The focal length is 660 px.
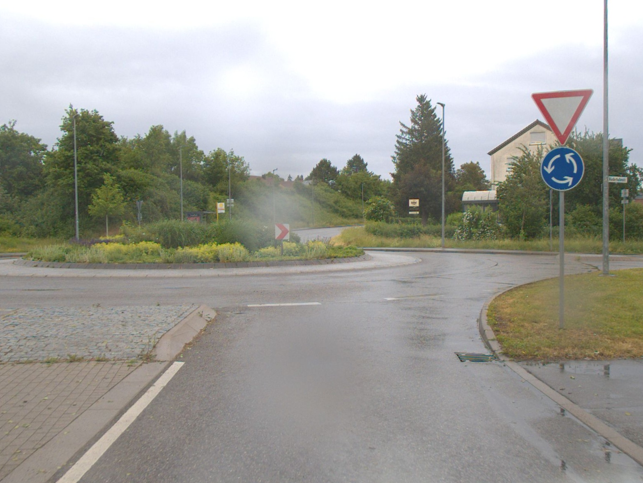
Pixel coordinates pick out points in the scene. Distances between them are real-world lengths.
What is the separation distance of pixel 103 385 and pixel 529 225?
3824 centimetres

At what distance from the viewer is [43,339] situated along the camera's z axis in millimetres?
8465

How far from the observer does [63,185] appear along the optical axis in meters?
56.1

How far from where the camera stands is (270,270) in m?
19.4

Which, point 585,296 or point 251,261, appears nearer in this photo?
point 585,296

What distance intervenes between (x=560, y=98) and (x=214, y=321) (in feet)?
20.1

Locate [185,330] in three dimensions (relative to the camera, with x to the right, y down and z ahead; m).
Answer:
(-1.87, 1.17, 9.18)

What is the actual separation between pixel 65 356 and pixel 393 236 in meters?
39.8

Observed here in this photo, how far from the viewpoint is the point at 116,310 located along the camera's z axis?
11011mm

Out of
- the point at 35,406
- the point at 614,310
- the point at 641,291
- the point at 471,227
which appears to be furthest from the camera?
the point at 471,227

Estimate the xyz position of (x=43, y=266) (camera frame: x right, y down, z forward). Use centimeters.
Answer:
(-913, 79, 2192)

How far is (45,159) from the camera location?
57.9m

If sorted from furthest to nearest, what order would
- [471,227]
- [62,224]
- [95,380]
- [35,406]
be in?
[62,224] > [471,227] > [95,380] > [35,406]

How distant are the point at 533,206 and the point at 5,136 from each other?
49.1 m

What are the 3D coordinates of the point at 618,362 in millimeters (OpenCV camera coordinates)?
(3830, 1489, 8518)

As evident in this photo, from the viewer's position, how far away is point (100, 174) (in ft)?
183

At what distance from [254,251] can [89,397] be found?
17062mm

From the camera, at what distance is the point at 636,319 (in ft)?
32.8

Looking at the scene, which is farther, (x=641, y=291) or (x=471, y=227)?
(x=471, y=227)

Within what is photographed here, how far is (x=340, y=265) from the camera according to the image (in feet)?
72.1

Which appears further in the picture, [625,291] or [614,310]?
[625,291]

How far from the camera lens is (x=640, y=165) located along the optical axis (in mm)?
45755

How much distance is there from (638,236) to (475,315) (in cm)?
3340
